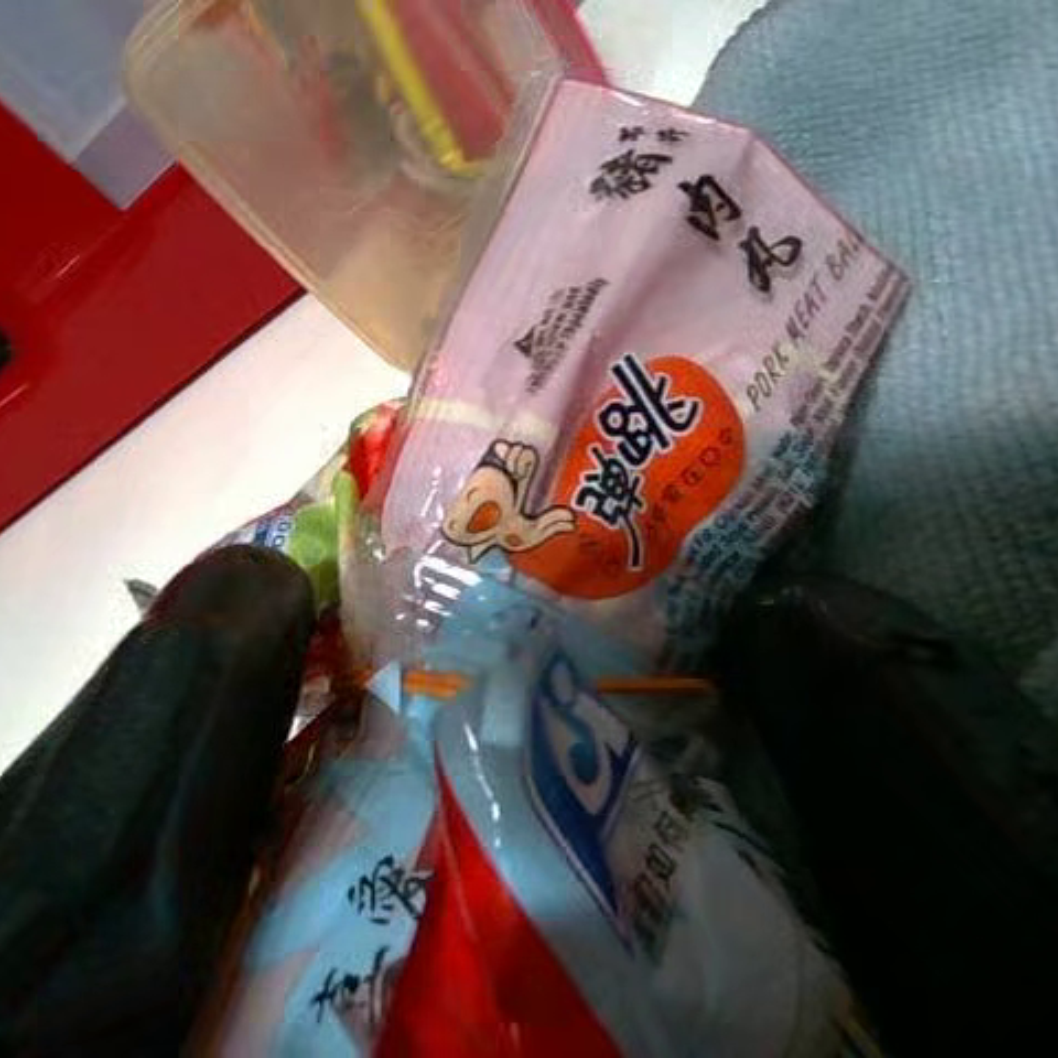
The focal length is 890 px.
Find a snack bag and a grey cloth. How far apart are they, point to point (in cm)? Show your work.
Snack bag: pixel (640, 380), depth ≈ 8.9 cm
Grey cloth: pixel (986, 133), depth ≈ 10.4 cm
Difference in the image plane ≈ 5.4 cm
Depth difference = 10.4 − 8.9 = 1.5 cm
Total distance = √(difference in the image plane² + depth difference²) = √(5.4² + 1.5²) = 5.6 cm
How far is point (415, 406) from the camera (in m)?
0.09
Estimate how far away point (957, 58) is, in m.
0.11
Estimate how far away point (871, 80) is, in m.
0.12
